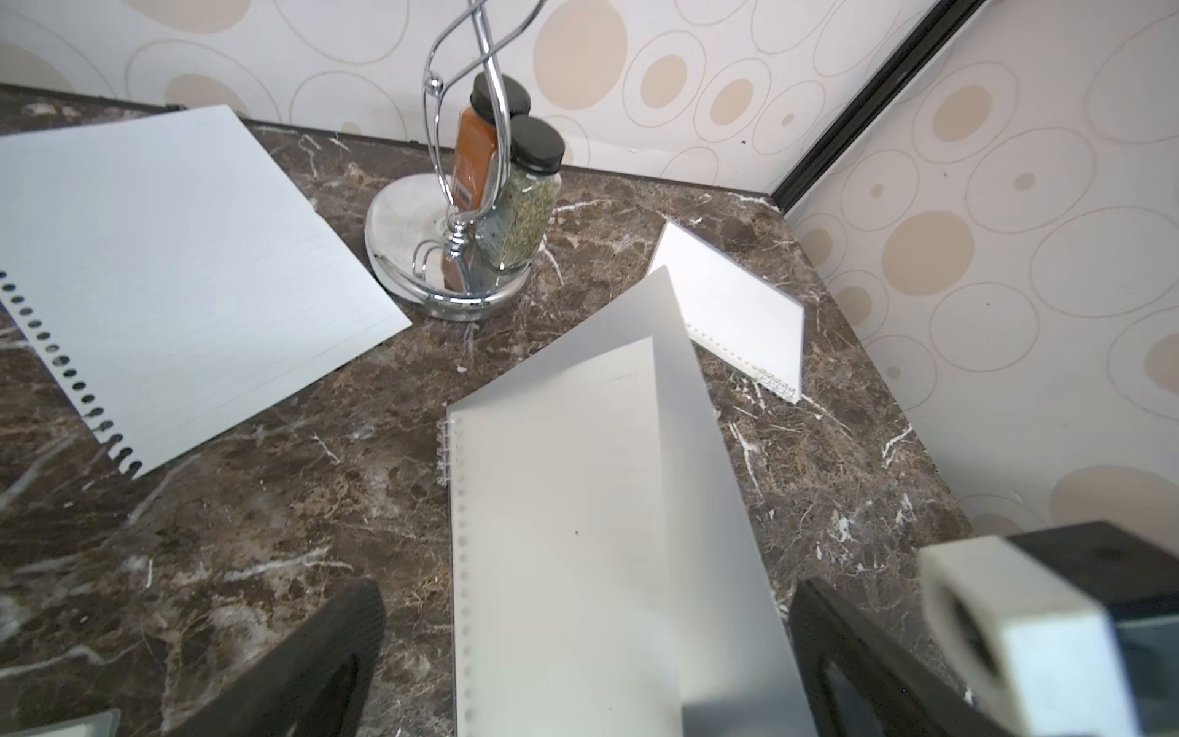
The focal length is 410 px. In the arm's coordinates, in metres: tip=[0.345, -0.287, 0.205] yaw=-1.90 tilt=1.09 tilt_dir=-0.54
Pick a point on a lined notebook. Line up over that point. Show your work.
Lined notebook: at (186, 295)
Where the gripper would land: (463, 635)
Error right in the image ≈ -0.210 m
Error up in the image ≈ 0.179 m
Image right, in the arm's axes = (cos(yaw), sin(yaw)) = (cos(-1.90), sin(-1.90)) = (-0.323, -0.946)
Image up, in the arm's axes = (-sin(yaw), cos(yaw)) = (0.946, -0.323)
Move = error right * image right + error up * image up = -0.210 * (-0.323, -0.946) + 0.179 * (0.946, -0.323) = (0.237, 0.141) m
Target = tip + move = (0.345, -0.287) + (0.237, 0.141) = (0.582, -0.146) m
Length of the move = sqrt(0.237^2 + 0.141^2) = 0.276 m
Lined up before the move (within 0.02 m)? 0.276 >= 0.02, so no
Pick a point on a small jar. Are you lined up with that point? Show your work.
Small jar: at (509, 234)
Where the gripper would land: (463, 635)
Error right in the image ≈ -0.013 m (measured in the arm's xy plane; from this camera angle, the point appears right of the landing spot)
Error up in the image ≈ 0.249 m
Image right, in the arm's axes = (cos(yaw), sin(yaw)) = (cos(-1.90), sin(-1.90)) = (-0.323, -0.946)
Image up, in the arm's axes = (-sin(yaw), cos(yaw)) = (0.946, -0.323)
Move = error right * image right + error up * image up = -0.013 * (-0.323, -0.946) + 0.249 * (0.946, -0.323) = (0.240, -0.068) m
Target = tip + move = (0.345, -0.287) + (0.240, -0.068) = (0.585, -0.355) m
Length of the move = sqrt(0.240^2 + (-0.068)^2) = 0.249 m
Lined up (within 0.02 m)? 0.249 >= 0.02, so no
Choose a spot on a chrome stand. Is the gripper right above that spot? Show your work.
Chrome stand: at (419, 228)
Where the gripper would land: (463, 635)
Error right in the image ≈ -0.082 m
Error up in the image ≈ 0.275 m
Image right, in the arm's axes = (cos(yaw), sin(yaw)) = (cos(-1.90), sin(-1.90)) = (-0.323, -0.946)
Image up, in the arm's axes = (-sin(yaw), cos(yaw)) = (0.946, -0.323)
Move = error right * image right + error up * image up = -0.082 * (-0.323, -0.946) + 0.275 * (0.946, -0.323) = (0.287, -0.011) m
Target = tip + move = (0.345, -0.287) + (0.287, -0.011) = (0.632, -0.298) m
Length of the move = sqrt(0.287^2 + (-0.011)^2) = 0.287 m
Lined up (within 0.02 m)? 0.287 >= 0.02, so no
